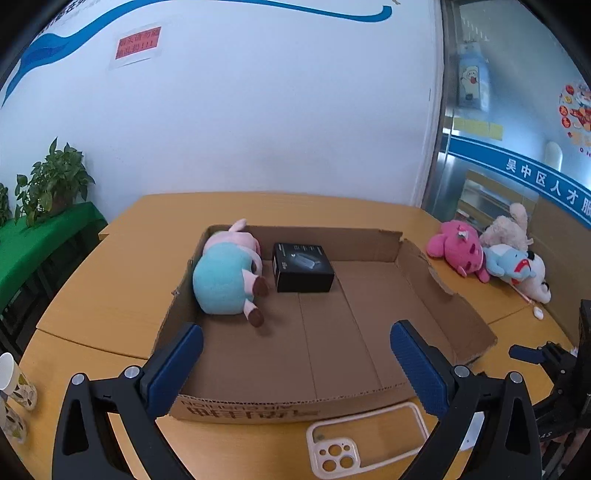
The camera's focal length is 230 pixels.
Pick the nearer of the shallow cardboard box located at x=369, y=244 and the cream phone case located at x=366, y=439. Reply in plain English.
Comparing how far the shallow cardboard box located at x=369, y=244 and the cream phone case located at x=366, y=439 are from the camera, the nearer is the cream phone case.
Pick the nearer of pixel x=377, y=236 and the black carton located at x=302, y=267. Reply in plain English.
Comparing how far pixel x=377, y=236 and the black carton located at x=302, y=267 are from the camera, the nearer is the black carton located at x=302, y=267.
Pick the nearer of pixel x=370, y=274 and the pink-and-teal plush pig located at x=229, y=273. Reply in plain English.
Comparing how far pixel x=370, y=274 and the pink-and-teal plush pig located at x=229, y=273 are from the camera, the nearer is the pink-and-teal plush pig located at x=229, y=273.
